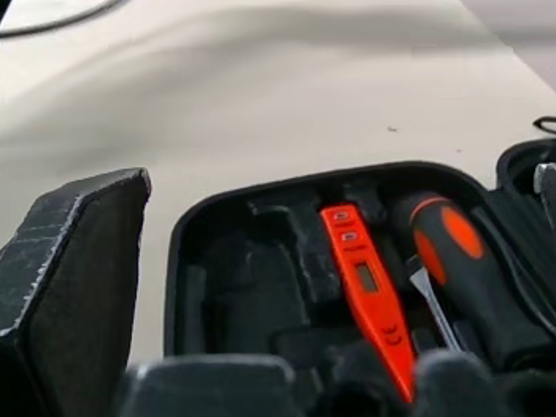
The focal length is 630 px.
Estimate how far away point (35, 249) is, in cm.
6.6
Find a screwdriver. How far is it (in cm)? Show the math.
Pixel: (459, 261)
Opposite edges: (448, 300), (498, 265)
Size in pixels = √((498 - 448)² + (300 - 265)²) = 61 px
Physical size ≈ 2.4 cm
Depth = focal length · physical size / size in pixels = 630 · 2.4 / 61 = 24.8 cm
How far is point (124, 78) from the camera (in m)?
0.440
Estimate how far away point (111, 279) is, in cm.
8.0
